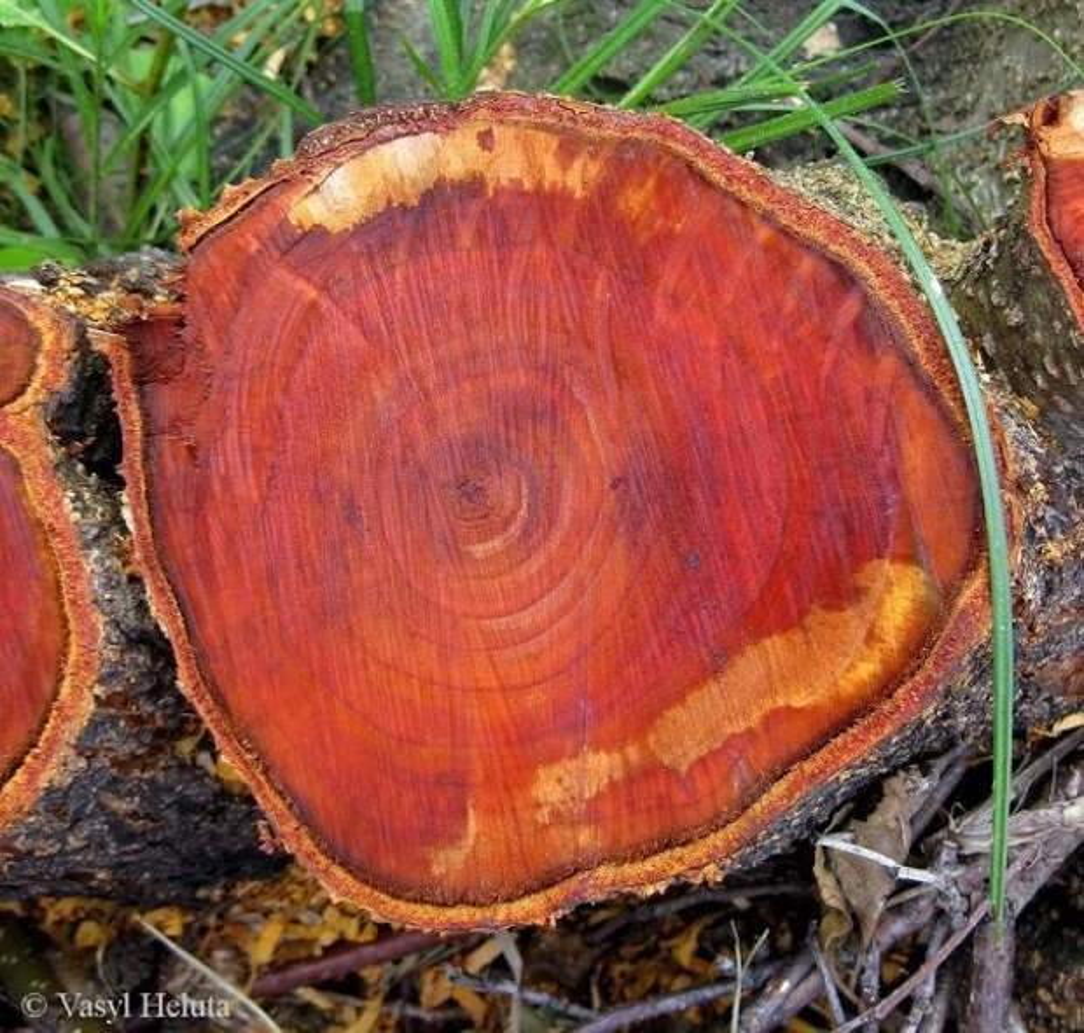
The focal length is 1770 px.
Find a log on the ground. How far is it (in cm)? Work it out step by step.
Pixel: (563, 509)
Edge pixels: (116, 390), (1067, 628)
Apparent span = √((1067 - 116)² + (628 - 390)²) = 980 px
Actual span ≈ 18.6 cm
Depth = focal length × actual span / apparent span = 1770 × 18.6 / 980 = 33.6 cm
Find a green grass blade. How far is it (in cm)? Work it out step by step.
Pixel: (981, 464)
Edge pixels: (750, 44), (1002, 918)
Apparent span = √((1002 - 750)² + (918 - 44)²) = 910 px
Actual span ≈ 16.7 cm
Depth = focal length × actual span / apparent span = 1770 × 16.7 / 910 = 32.5 cm
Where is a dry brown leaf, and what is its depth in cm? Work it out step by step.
Pixel: (866, 874)
Edge pixels: (826, 946), (915, 768)
Apparent span = √((915 - 826)² + (946 - 768)²) = 199 px
Actual span ≈ 4.7 cm
Depth = focal length × actual span / apparent span = 1770 × 4.7 / 199 = 41.8 cm
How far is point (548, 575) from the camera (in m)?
0.337
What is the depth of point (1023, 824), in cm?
41.1
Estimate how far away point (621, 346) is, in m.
0.337
